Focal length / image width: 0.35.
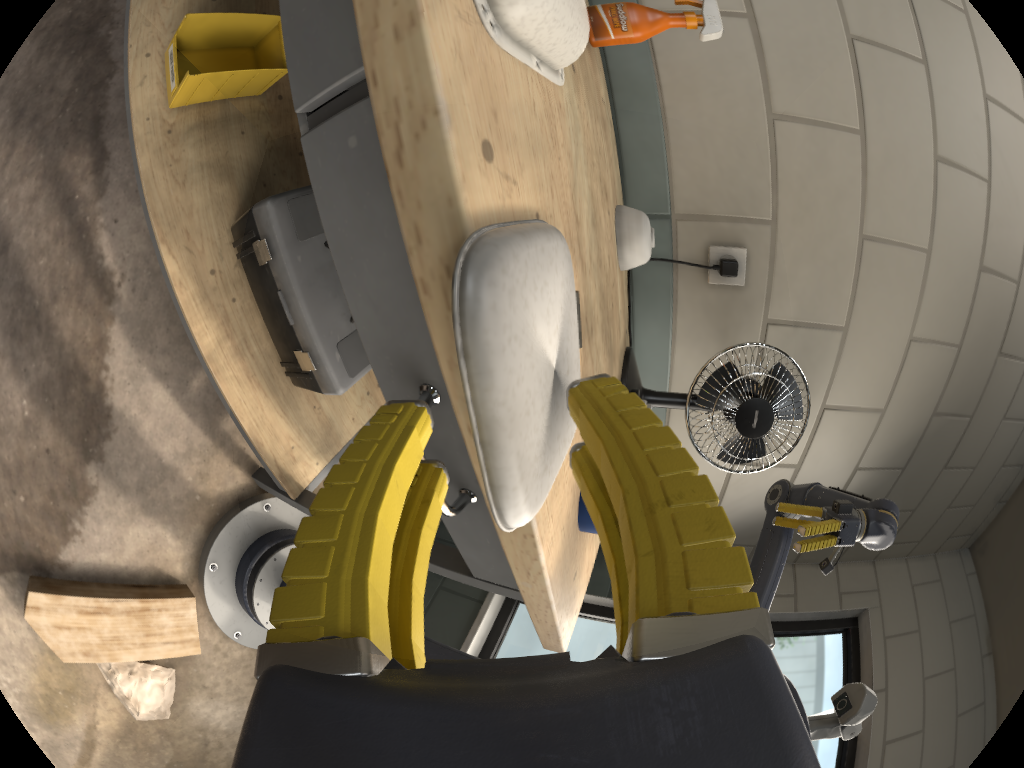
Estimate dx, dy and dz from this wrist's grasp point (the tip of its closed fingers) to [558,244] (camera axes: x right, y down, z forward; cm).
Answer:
(3.1, -10.7, 5.7)

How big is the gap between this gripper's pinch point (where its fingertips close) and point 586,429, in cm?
4.1

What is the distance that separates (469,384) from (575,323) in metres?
0.129

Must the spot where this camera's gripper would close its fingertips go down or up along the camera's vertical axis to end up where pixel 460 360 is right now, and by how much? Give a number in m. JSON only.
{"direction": "up", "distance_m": 0.033}

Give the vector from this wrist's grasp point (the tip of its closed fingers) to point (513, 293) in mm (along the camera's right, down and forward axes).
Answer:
(4, -61, 2)

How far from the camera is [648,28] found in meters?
0.327

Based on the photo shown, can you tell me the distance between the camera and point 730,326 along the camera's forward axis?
70.9cm

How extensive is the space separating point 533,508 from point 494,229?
14.5 centimetres

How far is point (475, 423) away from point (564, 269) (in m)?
0.120

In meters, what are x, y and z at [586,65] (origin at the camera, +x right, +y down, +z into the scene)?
(0.103, -0.440, 0.351)

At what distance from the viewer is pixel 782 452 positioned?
0.816 metres

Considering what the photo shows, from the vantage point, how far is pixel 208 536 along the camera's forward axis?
0.653 meters

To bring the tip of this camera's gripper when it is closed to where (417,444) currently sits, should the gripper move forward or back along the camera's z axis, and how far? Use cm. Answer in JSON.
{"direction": "back", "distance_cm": 2.3}

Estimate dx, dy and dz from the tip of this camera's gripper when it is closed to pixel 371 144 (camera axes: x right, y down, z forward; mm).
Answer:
(-86, -176, 36)

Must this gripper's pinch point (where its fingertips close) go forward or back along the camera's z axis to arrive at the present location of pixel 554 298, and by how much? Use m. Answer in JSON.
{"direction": "forward", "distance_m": 0.054}

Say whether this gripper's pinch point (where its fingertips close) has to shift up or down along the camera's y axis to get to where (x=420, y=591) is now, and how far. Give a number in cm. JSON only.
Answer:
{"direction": "down", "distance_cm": 4.4}

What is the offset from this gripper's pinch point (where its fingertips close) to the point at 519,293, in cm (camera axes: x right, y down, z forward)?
(0.7, -6.3, 0.8)

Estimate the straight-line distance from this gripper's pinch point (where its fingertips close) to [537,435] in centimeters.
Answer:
4.6

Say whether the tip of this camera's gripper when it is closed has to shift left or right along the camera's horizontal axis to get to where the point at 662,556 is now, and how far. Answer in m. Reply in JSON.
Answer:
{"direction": "right", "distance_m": 0.033}

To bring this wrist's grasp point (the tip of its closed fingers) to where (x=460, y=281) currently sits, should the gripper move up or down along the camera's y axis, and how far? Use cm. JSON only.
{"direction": "up", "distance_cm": 6.2}
